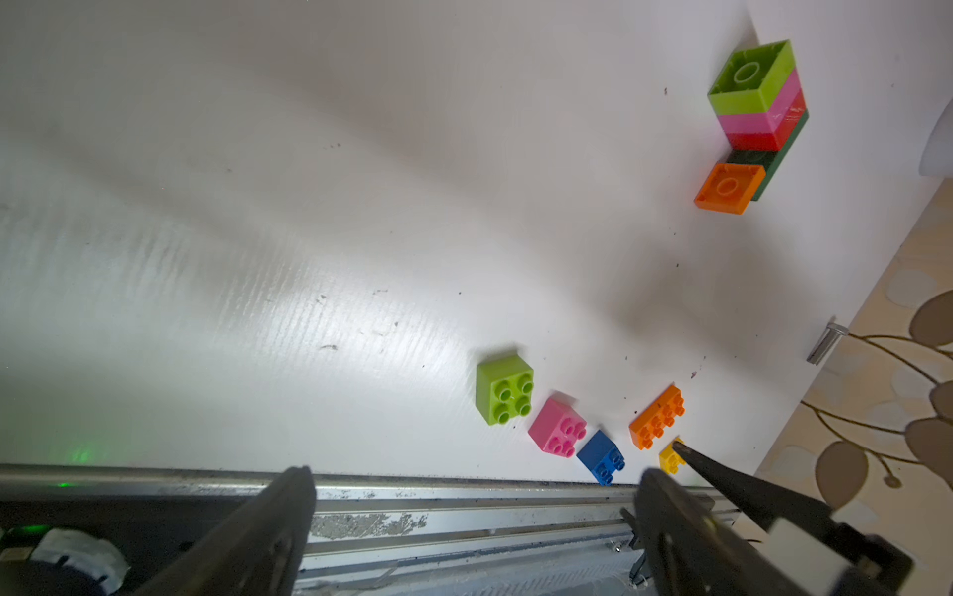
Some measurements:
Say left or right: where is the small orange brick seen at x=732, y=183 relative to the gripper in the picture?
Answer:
right
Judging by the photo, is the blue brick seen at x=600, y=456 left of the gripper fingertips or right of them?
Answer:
right
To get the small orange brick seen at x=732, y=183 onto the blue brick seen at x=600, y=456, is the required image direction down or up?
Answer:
down
